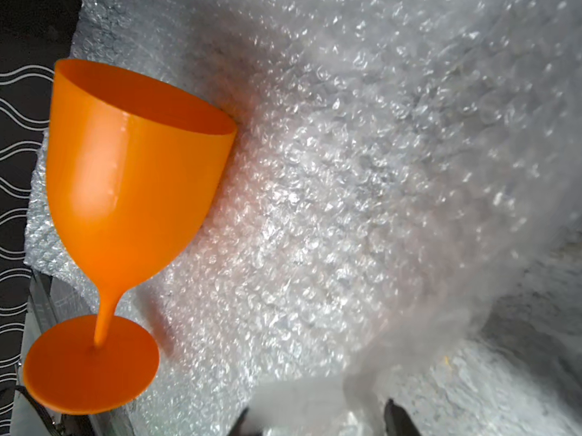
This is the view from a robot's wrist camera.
If a tool sits on the left side of the orange goblet at (x=142, y=143) in the camera's view and pushes it sideways, will the orange goblet at (x=142, y=143) move away from the gripper?

No.

If the two vertical halves of the frame changed places, would the orange goblet at (x=142, y=143) be found to the left of the centre line?

No.

